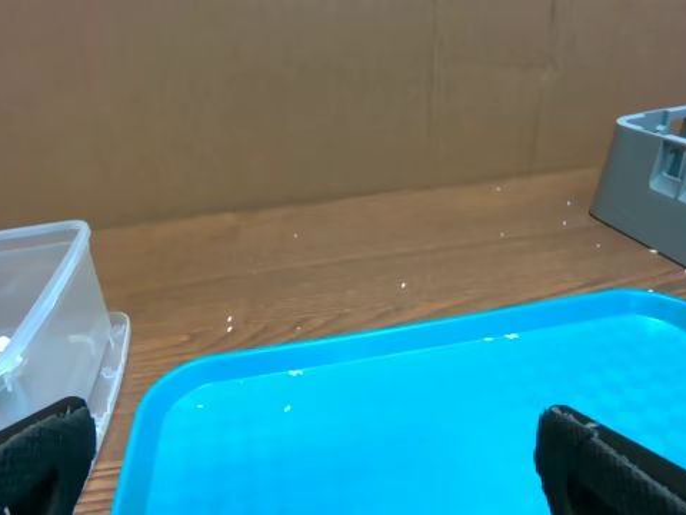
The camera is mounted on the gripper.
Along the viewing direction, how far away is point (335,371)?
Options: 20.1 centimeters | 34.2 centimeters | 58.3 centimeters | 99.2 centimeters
34.2 centimeters
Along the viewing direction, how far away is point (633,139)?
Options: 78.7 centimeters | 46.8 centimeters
46.8 centimeters
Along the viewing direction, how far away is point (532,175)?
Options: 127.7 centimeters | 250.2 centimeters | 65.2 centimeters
65.2 centimeters
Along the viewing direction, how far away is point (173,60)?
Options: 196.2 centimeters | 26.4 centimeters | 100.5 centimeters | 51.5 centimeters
51.5 centimeters
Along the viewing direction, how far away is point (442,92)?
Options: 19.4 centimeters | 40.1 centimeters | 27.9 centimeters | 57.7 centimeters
57.7 centimeters
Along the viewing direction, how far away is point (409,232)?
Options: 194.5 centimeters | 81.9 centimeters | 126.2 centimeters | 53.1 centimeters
53.1 centimeters
